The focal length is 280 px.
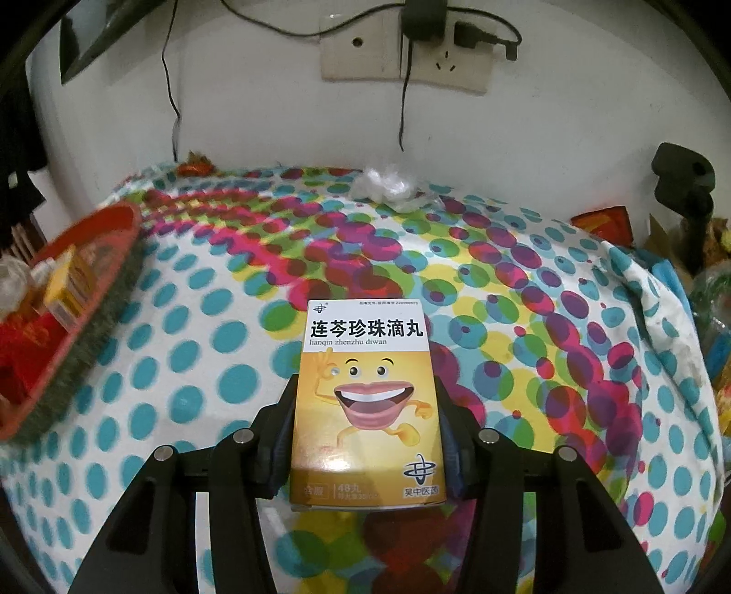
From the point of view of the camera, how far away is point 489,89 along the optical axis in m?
0.189

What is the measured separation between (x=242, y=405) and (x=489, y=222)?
251 mm

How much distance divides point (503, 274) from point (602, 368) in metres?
0.104

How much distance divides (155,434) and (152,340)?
71 mm

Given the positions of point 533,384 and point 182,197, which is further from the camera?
point 182,197

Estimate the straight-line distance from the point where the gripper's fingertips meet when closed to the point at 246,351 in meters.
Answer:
0.075

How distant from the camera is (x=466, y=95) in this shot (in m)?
0.203

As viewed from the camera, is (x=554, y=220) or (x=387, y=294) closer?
(x=387, y=294)

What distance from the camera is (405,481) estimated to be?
0.078m

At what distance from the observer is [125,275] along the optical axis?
0.168 meters

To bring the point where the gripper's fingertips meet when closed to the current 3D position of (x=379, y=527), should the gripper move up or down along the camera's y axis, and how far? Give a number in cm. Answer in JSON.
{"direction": "down", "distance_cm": 5.6}

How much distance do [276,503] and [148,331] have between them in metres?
0.149

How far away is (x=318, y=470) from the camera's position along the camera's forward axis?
0.265 ft

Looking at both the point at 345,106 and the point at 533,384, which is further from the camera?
the point at 345,106

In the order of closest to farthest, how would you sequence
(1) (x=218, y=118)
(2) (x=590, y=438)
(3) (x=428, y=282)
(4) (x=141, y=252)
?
(2) (x=590, y=438) < (3) (x=428, y=282) < (4) (x=141, y=252) < (1) (x=218, y=118)

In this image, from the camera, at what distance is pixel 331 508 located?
7.4cm

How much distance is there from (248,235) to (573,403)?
0.275 meters

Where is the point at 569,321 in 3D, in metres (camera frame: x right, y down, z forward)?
(0.147, 0.009, 0.164)

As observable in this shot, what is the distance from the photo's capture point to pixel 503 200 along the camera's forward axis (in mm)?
272

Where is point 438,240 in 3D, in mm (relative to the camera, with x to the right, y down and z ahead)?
(59, -57, 219)

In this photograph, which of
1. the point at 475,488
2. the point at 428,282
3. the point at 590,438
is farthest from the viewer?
the point at 428,282

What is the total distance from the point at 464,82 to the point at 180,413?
34.5 cm

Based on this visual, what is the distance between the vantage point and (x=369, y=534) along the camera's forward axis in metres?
0.092

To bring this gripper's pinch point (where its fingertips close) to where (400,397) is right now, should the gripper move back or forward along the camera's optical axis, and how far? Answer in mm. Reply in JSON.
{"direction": "back", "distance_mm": 34}

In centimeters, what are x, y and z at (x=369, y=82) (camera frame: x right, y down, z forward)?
(0.4, -23.3, 22.0)

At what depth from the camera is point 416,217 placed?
0.241 meters

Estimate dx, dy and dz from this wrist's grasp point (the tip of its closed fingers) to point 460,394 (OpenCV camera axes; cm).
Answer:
(4.8, 0.7, 0.6)
